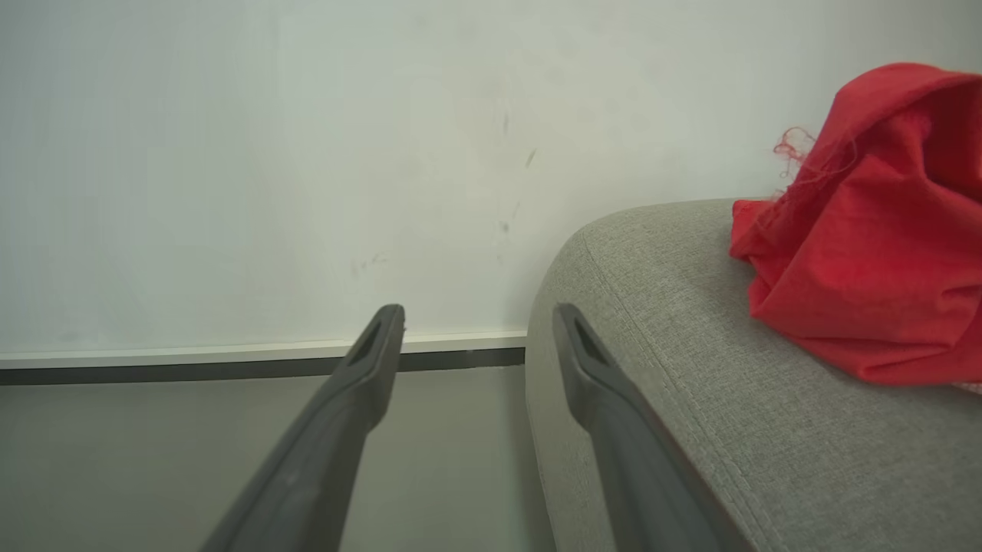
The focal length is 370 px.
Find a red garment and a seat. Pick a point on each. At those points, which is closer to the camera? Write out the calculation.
Red garment: pixel (866, 253), depth ~ 13.7 cm
Seat: pixel (691, 398), depth ~ 17.8 cm
Depths: 13.7 < 17.8
Closer to the camera: red garment
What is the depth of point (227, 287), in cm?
51.2
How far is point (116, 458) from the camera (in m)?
0.482
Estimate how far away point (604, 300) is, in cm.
25.9
